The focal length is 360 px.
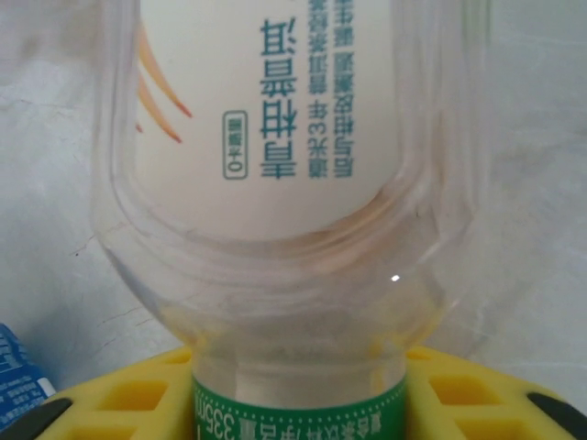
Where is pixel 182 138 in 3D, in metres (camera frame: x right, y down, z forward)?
(-0.019, -0.015, 0.064)

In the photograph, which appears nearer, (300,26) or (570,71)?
(300,26)

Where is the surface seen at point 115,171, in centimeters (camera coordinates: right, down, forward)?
(-5.5, -1.6, 11.4)

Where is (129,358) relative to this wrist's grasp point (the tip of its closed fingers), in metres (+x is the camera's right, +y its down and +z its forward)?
(-0.052, 0.009, 0.021)

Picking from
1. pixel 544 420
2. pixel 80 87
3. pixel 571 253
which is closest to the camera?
pixel 544 420

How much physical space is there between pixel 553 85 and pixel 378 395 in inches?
3.26

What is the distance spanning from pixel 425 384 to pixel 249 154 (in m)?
0.053

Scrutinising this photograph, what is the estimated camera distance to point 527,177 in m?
0.087

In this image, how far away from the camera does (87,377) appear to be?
117 mm

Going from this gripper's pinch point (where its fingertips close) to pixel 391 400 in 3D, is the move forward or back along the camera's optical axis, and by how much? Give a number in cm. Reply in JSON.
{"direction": "back", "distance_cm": 2.9}

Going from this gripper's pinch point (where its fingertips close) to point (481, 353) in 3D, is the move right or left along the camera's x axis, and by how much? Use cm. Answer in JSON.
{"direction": "right", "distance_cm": 4.7}

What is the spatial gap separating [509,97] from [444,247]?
1.60 inches

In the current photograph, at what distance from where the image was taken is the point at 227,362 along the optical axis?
0.207 ft

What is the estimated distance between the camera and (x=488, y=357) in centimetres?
8.9

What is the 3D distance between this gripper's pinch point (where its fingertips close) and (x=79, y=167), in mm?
92

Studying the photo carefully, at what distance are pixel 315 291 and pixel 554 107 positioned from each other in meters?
0.075

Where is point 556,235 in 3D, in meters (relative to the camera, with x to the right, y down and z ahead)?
(0.064, 0.003, 0.086)

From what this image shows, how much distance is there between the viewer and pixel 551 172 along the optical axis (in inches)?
3.39

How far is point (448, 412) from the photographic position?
0.057m

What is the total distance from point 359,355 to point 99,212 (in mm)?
94

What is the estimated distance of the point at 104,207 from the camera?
4.53 inches

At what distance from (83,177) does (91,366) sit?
0.203 feet

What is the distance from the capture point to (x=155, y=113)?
65 mm

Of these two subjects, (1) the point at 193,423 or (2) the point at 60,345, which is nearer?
(1) the point at 193,423

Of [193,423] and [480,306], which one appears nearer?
[193,423]

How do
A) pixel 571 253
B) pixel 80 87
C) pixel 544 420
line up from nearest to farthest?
1. pixel 544 420
2. pixel 571 253
3. pixel 80 87

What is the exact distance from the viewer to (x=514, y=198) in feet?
0.289
